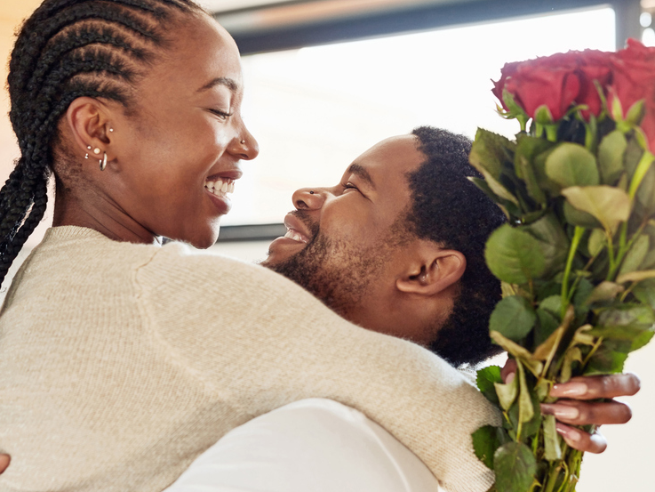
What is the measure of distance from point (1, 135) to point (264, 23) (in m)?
0.84

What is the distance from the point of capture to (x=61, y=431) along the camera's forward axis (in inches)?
33.0

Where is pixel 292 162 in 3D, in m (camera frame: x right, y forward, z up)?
(-0.11, 3.00, 0.25)

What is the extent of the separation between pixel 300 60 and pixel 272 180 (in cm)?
37

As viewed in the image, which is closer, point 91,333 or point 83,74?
point 91,333

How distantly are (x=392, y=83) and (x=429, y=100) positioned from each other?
5.6 inches

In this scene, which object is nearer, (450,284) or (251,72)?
(450,284)

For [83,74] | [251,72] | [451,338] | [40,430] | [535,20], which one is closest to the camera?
[40,430]

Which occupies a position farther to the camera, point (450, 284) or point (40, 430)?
point (450, 284)

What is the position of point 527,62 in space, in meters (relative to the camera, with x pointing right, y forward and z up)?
(0.18, 0.92, 0.17)

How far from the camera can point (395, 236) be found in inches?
46.8

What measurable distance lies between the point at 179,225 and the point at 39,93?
0.68 ft

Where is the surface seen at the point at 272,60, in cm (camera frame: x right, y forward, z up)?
(-17, 310, 58)

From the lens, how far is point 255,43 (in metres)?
3.06

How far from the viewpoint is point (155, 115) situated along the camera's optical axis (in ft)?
3.43

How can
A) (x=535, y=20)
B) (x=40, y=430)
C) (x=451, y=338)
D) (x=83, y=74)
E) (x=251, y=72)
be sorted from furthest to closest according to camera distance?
(x=251, y=72) > (x=535, y=20) > (x=451, y=338) > (x=83, y=74) > (x=40, y=430)

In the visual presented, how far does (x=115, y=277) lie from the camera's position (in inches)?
34.6

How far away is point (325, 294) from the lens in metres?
1.19

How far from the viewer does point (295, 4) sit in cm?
289

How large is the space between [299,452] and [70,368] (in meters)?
0.21

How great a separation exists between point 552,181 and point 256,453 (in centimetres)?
34

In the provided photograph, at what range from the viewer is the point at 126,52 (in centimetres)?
103

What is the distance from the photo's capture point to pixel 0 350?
36.1 inches
